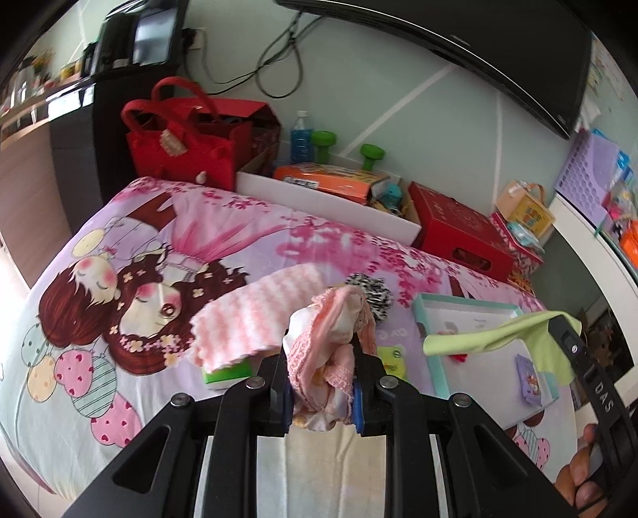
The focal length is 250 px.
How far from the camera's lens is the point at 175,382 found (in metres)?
0.199

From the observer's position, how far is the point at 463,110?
0.520m

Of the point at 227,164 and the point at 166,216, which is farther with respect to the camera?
the point at 227,164

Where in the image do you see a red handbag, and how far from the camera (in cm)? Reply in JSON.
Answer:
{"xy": [184, 139], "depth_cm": 38.6}

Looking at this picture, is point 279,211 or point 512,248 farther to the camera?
point 512,248

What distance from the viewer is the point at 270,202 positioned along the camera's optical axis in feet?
1.622

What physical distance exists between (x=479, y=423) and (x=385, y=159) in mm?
770

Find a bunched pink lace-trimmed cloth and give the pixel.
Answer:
(327, 342)

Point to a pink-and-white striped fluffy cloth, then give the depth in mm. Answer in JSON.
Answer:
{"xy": [255, 314], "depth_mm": 207}

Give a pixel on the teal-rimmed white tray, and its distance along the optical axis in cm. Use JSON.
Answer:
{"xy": [458, 300], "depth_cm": 36.7}

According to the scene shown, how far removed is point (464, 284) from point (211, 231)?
0.490 metres

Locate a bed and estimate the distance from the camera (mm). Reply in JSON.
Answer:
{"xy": [327, 238], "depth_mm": 426}

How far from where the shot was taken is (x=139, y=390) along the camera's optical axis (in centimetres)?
17.9

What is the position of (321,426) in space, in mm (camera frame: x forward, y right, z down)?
(86, 1, 62)

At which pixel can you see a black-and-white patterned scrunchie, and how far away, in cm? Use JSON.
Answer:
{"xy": [375, 293], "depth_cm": 30.2}

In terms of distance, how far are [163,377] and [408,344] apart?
0.302 meters

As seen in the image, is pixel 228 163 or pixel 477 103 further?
pixel 477 103

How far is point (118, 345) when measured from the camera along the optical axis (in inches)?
7.88

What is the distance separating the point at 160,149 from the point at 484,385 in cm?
75.7

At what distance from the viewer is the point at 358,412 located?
72 mm

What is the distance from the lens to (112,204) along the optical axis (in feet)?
1.053

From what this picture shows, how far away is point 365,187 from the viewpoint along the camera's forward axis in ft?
1.503

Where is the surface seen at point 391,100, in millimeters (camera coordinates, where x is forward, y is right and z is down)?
(557, 213, -507)
